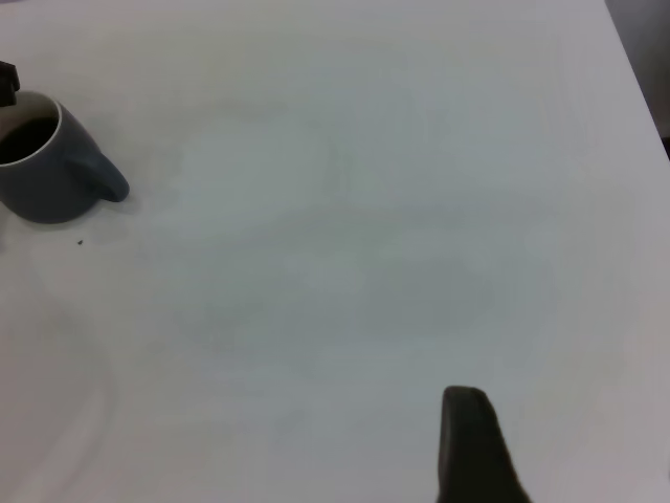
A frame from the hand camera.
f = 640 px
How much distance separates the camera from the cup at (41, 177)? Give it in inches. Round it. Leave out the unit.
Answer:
21
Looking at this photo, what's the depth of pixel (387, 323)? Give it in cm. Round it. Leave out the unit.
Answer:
51
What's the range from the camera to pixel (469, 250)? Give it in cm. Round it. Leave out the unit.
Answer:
53
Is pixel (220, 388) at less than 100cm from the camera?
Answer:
Yes.
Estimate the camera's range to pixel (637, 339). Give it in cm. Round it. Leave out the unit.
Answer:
49
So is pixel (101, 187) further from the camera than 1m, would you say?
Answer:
No.
